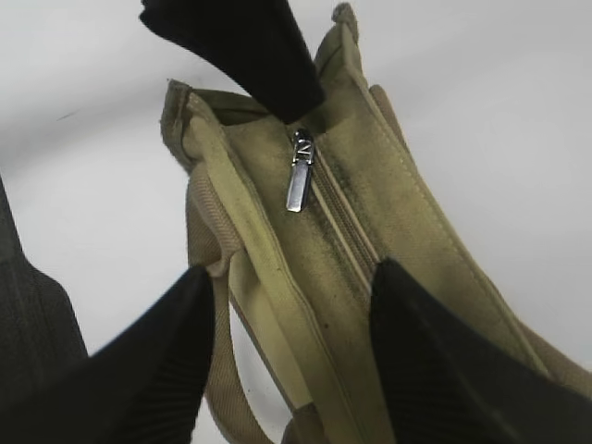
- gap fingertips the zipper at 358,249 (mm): 82
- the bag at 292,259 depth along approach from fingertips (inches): 3
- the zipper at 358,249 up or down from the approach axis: down
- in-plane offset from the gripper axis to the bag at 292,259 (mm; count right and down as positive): [1, 32]
